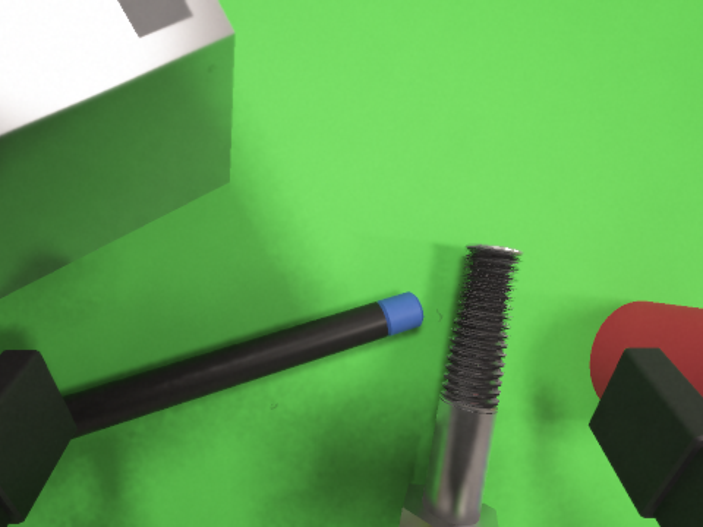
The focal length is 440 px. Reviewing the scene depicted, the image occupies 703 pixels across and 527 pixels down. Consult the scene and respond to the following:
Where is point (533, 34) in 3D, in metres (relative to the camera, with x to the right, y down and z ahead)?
(0.056, -0.071, 0.138)

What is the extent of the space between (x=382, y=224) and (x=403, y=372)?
0.04 m

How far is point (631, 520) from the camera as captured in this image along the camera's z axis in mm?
156

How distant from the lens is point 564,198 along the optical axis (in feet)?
0.47

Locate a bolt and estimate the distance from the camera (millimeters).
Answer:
(467,400), 117 millimeters

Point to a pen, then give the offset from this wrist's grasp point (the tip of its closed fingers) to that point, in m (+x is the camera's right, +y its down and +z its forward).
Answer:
[239,363], offset (-0.024, -0.001, 0.018)

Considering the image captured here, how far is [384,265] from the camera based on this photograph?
0.419ft

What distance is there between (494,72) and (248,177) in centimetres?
8.1

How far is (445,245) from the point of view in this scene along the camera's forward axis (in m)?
0.13

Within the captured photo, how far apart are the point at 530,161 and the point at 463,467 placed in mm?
92

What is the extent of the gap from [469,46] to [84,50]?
0.10 meters

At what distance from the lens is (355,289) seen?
4.95 inches

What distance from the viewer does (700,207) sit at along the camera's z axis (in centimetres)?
15.9

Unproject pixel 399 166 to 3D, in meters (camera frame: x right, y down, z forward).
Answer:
(0.014, -0.028, 0.128)

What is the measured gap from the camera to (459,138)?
0.13m

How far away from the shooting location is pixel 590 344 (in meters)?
0.15
